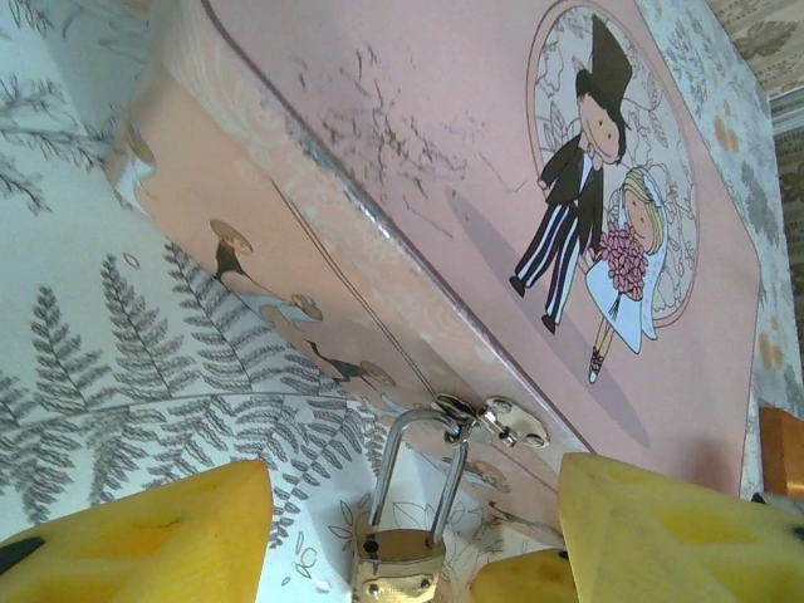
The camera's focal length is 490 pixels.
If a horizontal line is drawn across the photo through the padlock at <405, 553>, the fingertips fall above it.
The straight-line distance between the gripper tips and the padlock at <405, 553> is 0.083 m.
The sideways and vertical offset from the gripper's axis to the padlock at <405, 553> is 0.002 m to the left and 0.073 m down.
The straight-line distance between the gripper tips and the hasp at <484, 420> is 0.044 m.
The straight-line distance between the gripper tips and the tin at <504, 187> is 0.072 m.
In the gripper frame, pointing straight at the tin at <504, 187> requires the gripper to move up.
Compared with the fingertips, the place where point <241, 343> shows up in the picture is higher.
